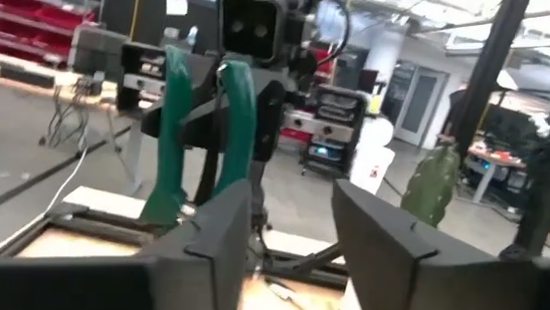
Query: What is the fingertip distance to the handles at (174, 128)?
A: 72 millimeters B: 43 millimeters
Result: A
